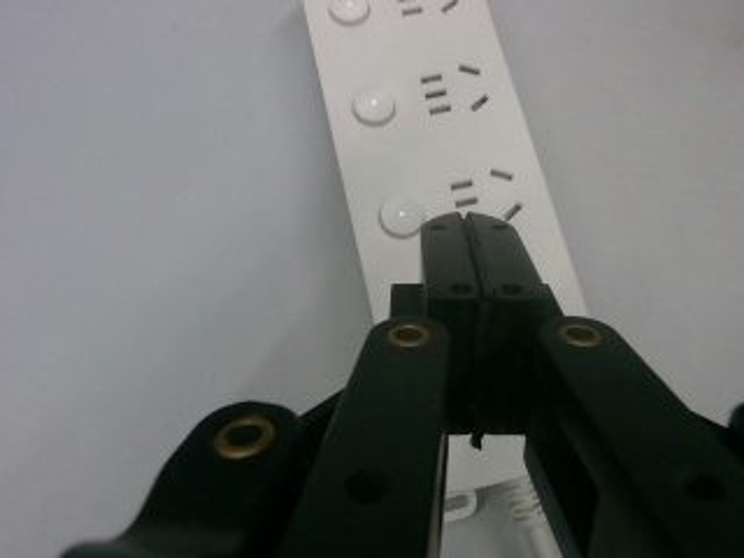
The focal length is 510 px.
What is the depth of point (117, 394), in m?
0.181
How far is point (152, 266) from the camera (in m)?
0.193
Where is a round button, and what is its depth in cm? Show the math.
Location: (401, 217)
Opposite edges: (389, 234), (412, 199)
Span in pixels = √((412 - 389)² + (234 - 199)²) = 42 px
True span ≈ 1.4 cm
Depth = focal length · true span / span in pixels = 510 · 1.4 / 42 = 17.0 cm
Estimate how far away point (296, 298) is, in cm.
19.2
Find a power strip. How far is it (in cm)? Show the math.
Location: (435, 129)
Opposite edges: (344, 181), (529, 136)
Span in pixels = √((529 - 344)² + (181 - 136)²) = 190 px
True span ≈ 6.7 cm
Depth = focal length · true span / span in pixels = 510 · 6.7 / 190 = 18.0 cm
